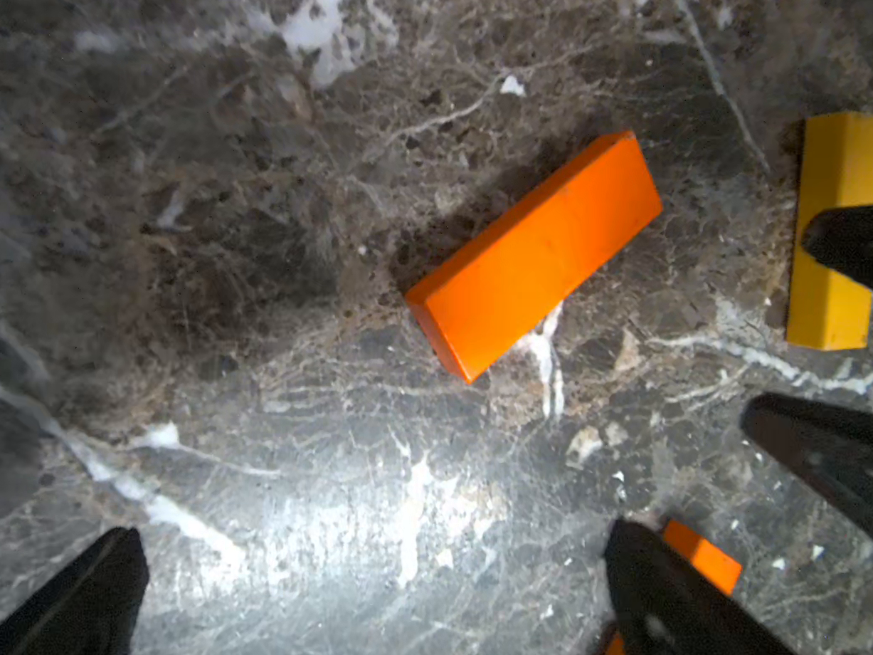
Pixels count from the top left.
Q1. How far left/right must the TCP travel to sit in line with the yellow bar at (847, 139) in millimetres?
A1. 191mm right.

Q2. Figure out the three-component gripper-frame offset to the orange block at (487, 296). Measure in millimetres.
A2. 35mm right, 19mm up and 60mm forward.

Q3. What advance is still needed to bring the fingertips level with the yellow bar at (847, 139) in millimetres?
A3. 130mm.

